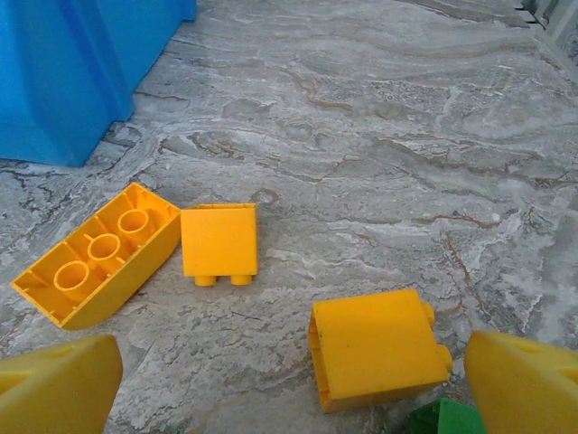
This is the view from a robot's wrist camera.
Which is nearer the right edge of the frame, the squarish orange brick at <375, 348> or the long orange brick at <95, 267>?
The squarish orange brick.
If something is placed just left of the long orange brick at <95, 267> in the picture, is it on the side of the long orange brick at <95, 267> that faces the squarish orange brick at <375, 348>?
No.
If you read the image row by row starting at the bottom edge, which of the long orange brick at <95, 267> or the squarish orange brick at <375, 348> comes up first?
The squarish orange brick.
